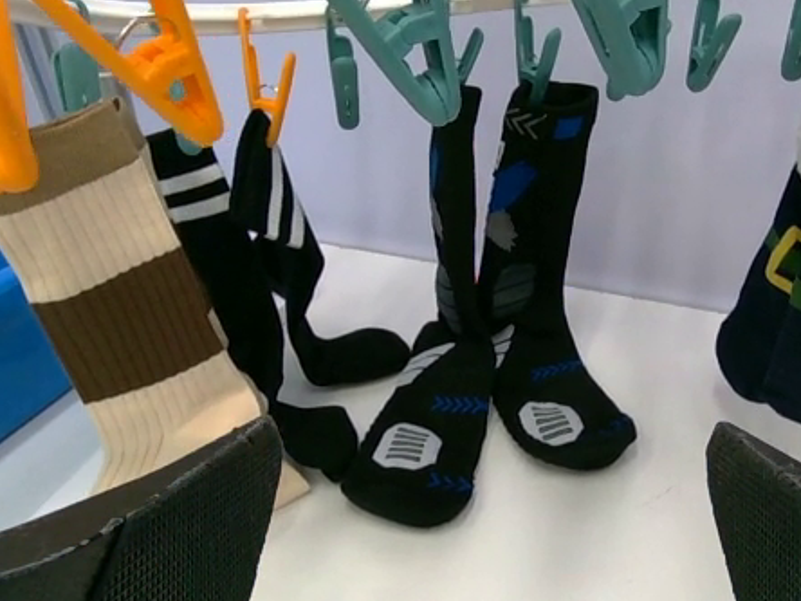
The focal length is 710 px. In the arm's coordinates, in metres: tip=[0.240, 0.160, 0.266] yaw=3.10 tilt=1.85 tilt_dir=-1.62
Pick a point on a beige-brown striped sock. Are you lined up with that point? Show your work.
Beige-brown striped sock: at (87, 239)
Going straight down, the gripper lands: below the picture
Offset right in the picture: about -0.196 m
Offset up in the picture: about 0.192 m
Picture right, in the arm's axes = (cos(yaw), sin(yaw)) = (cos(3.10), sin(3.10)) = (-0.999, 0.042)
Picture up, in the arm's axes = (-sin(yaw), cos(yaw)) = (-0.042, -0.999)
Move = offset right * picture right + offset up * picture up = -0.196 * (-0.999, 0.042) + 0.192 * (-0.042, -0.999) = (0.188, -0.200) m
New position = tip + move = (0.240, 0.160) + (0.188, -0.200) = (0.428, -0.040) m
Distance to move = sqrt(0.188^2 + (-0.200)^2) = 0.274 m
Lined up (within 0.02 m)? 0.274 >= 0.02, so no
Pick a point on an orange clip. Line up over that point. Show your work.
Orange clip: at (163, 60)
Going straight down, the gripper lands: below the picture
Offset right in the picture: about -0.084 m
Offset up in the picture: about 0.080 m
Picture right, in the arm's axes = (cos(yaw), sin(yaw)) = (cos(3.10), sin(3.10)) = (-0.999, 0.042)
Picture up, in the arm's axes = (-sin(yaw), cos(yaw)) = (-0.042, -0.999)
Move = offset right * picture right + offset up * picture up = -0.084 * (-0.999, 0.042) + 0.080 * (-0.042, -0.999) = (0.081, -0.083) m
New position = tip + move = (0.240, 0.160) + (0.081, -0.083) = (0.321, 0.077) m
Distance to move = sqrt(0.081^2 + (-0.083)^2) = 0.116 m
Lined up before the move (within 0.02 m)? 0.116 >= 0.02, so no
